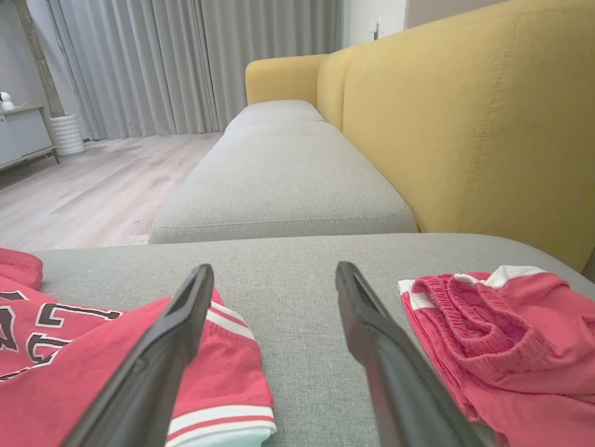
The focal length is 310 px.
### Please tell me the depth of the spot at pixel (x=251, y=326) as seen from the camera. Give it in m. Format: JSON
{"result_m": 0.27}

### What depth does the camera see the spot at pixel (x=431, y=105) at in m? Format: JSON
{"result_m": 0.63}

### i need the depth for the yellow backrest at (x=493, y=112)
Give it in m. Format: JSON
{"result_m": 0.50}

